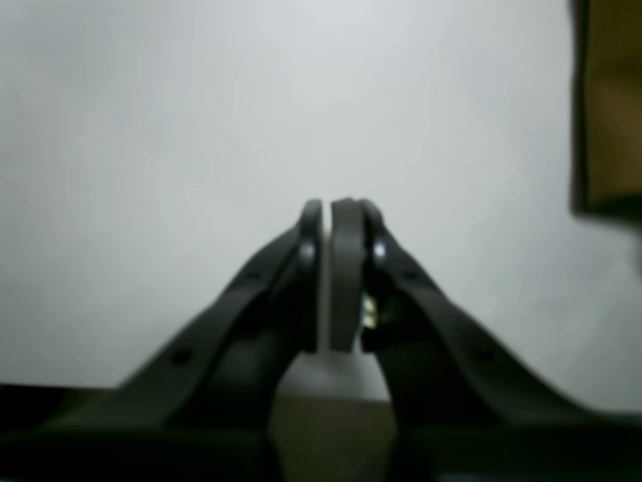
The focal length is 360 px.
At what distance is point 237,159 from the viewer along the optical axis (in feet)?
0.44

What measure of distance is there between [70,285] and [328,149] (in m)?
0.12

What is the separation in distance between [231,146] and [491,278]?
11.7 centimetres

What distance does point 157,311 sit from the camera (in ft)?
0.51

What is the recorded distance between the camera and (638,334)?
0.515 feet

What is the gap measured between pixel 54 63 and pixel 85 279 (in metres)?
0.08

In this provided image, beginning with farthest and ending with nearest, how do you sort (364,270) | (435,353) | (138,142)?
1. (138,142)
2. (364,270)
3. (435,353)

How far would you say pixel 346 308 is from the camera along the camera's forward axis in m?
0.10

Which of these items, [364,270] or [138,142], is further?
[138,142]

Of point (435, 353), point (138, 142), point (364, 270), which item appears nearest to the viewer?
point (435, 353)

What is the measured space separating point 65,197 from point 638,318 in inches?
9.58

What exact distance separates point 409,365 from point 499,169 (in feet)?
0.30

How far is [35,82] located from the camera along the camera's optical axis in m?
0.13

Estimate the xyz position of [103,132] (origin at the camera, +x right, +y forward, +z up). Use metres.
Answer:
(-0.077, 0.133, 0.039)

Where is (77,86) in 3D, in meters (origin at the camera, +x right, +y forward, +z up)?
(-0.084, 0.128, 0.053)

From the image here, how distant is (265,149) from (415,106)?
0.06 metres

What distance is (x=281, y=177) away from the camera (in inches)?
5.40

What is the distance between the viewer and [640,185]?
12.5 cm

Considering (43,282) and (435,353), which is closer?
(435,353)

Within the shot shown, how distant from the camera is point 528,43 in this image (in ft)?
0.40

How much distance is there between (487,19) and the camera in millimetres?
121

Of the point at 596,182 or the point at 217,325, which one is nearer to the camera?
the point at 217,325

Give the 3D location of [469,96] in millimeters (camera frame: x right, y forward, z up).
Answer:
(53, 128, 52)
